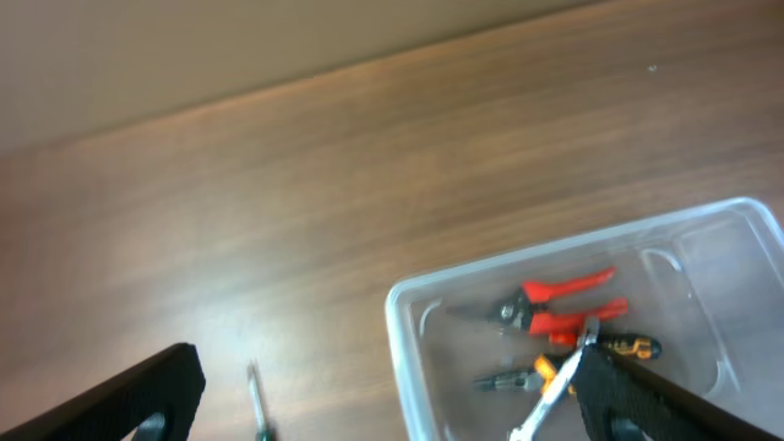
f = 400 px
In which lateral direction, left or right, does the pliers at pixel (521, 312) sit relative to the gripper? That's right.
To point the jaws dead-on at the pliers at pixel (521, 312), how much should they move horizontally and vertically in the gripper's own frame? The gripper should go 5in to the right and 7in down.
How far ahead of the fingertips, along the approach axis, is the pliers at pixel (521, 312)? Roughly 9in ahead of the tips.
